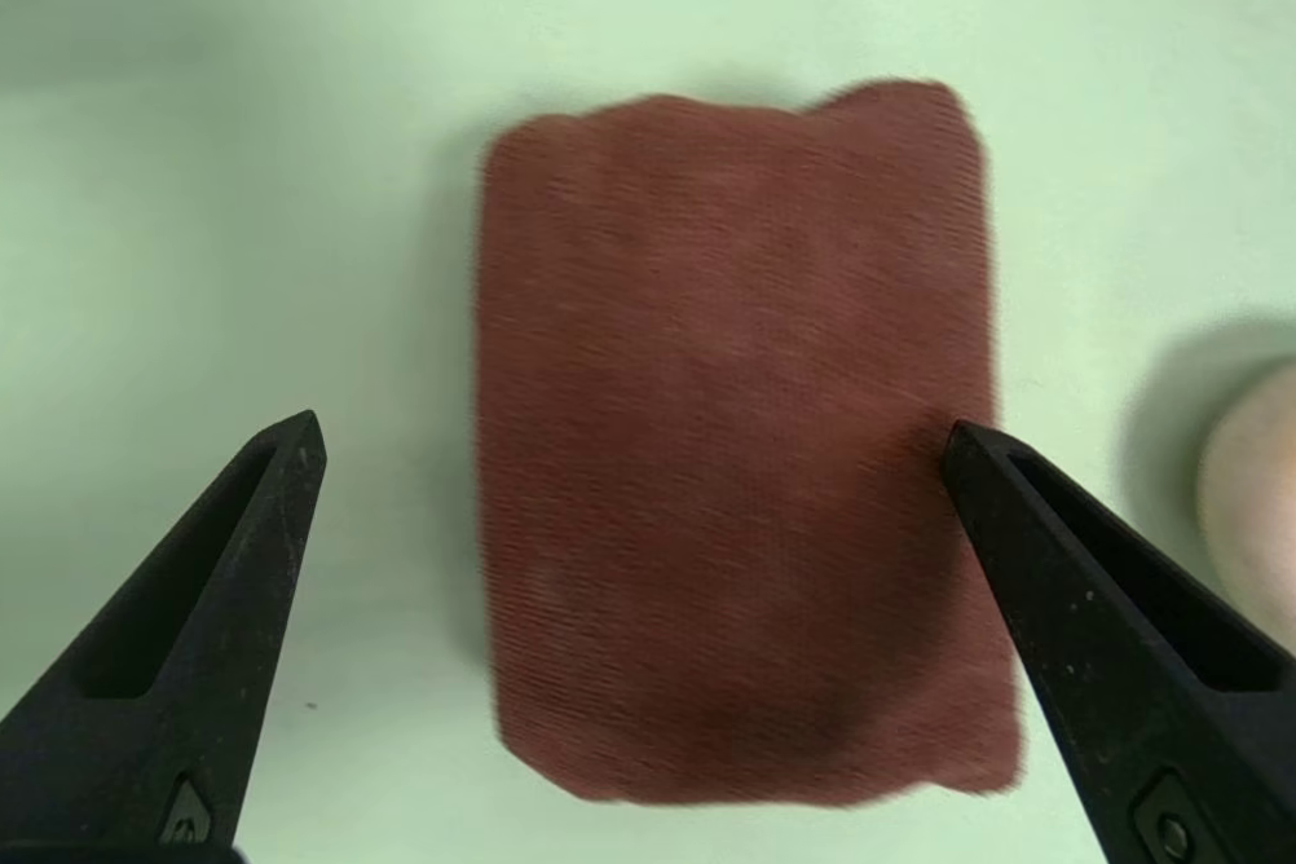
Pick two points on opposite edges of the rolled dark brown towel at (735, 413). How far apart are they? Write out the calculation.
Actual size ≈ 11.3 cm
Opposite edges: (716, 105), (760, 801)
Size in the image = √((760 - 716)² + (801 - 105)²) = 697 px
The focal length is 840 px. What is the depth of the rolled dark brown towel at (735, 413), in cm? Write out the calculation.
Distance = focal length · actual size / size in the image = 840 · 11.3 / 697 = 13.6 cm
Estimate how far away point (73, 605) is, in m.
0.19
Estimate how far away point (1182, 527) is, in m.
0.18
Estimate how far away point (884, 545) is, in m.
0.13
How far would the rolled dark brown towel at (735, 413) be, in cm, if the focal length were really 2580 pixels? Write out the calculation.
Distance = focal length · actual size / size in the image = 2580 · 11.3 / 697 = 41.8 cm
